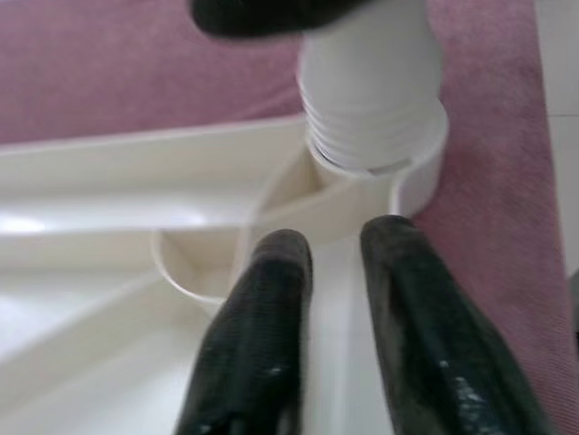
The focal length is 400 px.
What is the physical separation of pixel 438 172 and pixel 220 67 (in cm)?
18.5

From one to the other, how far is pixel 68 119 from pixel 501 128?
0.302 metres

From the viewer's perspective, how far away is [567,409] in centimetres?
12.4

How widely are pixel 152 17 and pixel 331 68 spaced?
1.032 feet

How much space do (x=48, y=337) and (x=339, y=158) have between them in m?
0.144

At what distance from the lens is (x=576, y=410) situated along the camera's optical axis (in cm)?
12.3

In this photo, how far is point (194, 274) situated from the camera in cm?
18.0

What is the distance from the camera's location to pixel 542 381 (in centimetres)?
13.0

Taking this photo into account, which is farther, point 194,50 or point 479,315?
point 194,50

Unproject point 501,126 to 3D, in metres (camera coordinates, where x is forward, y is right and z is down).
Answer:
(0.191, 0.103, -0.044)

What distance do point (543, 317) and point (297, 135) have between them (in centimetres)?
11.9

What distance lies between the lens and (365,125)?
5.69 inches

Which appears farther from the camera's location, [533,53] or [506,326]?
[533,53]

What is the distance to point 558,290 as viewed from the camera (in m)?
0.142

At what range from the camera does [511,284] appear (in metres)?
0.149

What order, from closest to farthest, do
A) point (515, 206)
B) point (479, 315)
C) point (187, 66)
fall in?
point (479, 315), point (515, 206), point (187, 66)

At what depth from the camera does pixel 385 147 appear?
0.151m

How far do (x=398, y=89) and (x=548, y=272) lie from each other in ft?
0.296

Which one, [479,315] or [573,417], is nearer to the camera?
[479,315]

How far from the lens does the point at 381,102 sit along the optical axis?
12.6cm

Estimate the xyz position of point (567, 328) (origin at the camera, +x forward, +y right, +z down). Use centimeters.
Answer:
(13.5, 9.5, 3.8)

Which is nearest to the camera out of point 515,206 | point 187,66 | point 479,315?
point 479,315

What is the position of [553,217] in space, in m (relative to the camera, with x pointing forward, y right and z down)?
(0.158, 0.107, 0.000)
